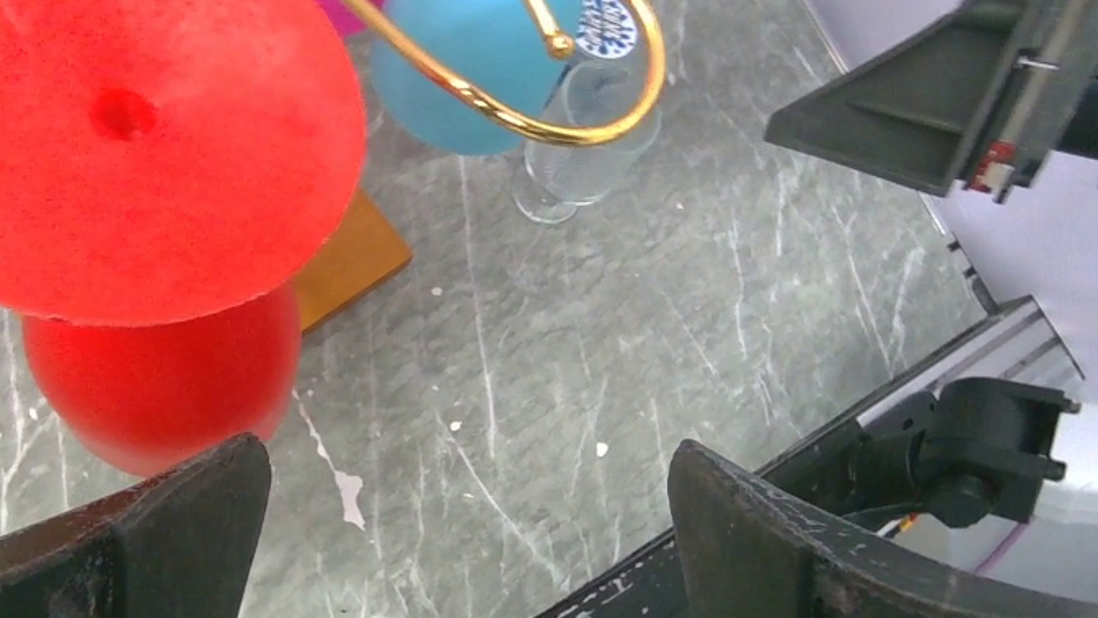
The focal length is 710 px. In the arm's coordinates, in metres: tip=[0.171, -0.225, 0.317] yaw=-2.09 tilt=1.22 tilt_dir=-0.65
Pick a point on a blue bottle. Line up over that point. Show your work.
Blue bottle: pixel (456, 10)
Where the gripper would land: (321, 538)
Gap right in the image ≈ 0.010 m
Gap up in the image ≈ 0.173 m
Image right, in the arm's axes = (cos(yaw), sin(yaw)) = (cos(-2.09), sin(-2.09)) = (-0.496, -0.868)
Image up, in the arm's axes = (-sin(yaw), cos(yaw)) = (0.868, -0.496)
Move = gap right · image right + gap up · image up = 0.010 · (-0.496, -0.868) + 0.173 · (0.868, -0.496) = (0.145, -0.094) m
Target = tip + move = (0.171, -0.225) + (0.145, -0.094) = (0.316, -0.319) m
Length of the move = √(0.145² + (-0.094)²) = 0.173 m
Lined up to begin with (within 0.02 m)? 0.173 ≥ 0.02, so no
